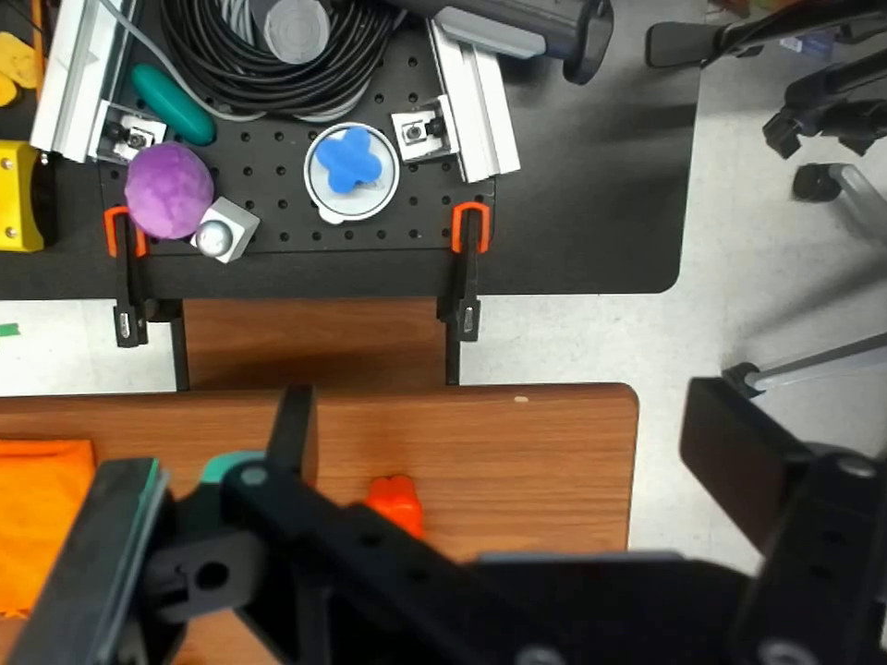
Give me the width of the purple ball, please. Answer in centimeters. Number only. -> 6.0
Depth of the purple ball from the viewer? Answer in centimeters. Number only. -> 46.8
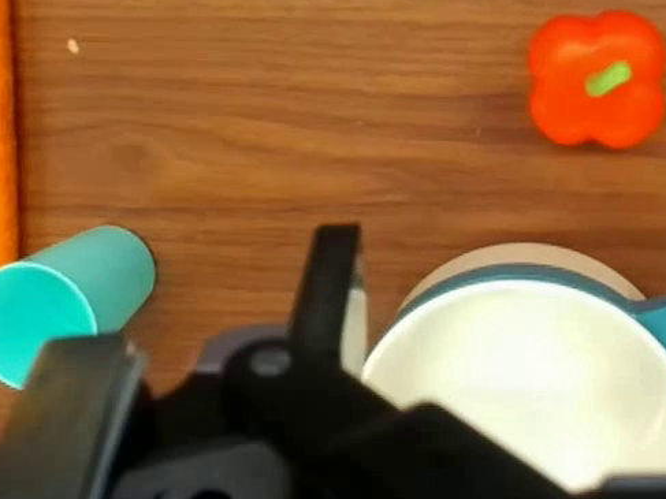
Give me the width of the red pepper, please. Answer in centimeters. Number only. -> 4.2
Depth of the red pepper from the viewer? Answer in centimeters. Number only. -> 32.9
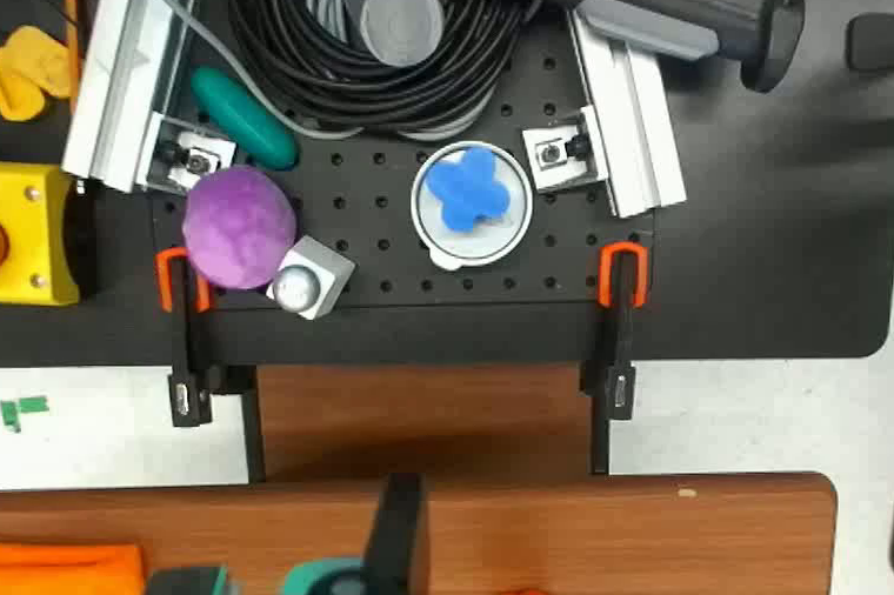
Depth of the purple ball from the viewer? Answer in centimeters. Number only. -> 46.8
